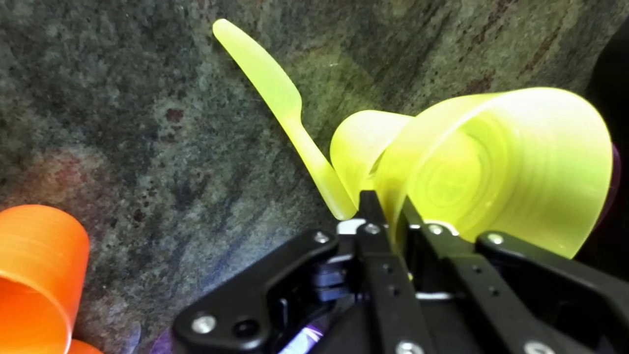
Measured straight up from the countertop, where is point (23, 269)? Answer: Its height is 78 millimeters.
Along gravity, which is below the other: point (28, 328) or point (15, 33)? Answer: It's point (15, 33).
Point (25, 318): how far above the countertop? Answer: It's 38 millimeters up.
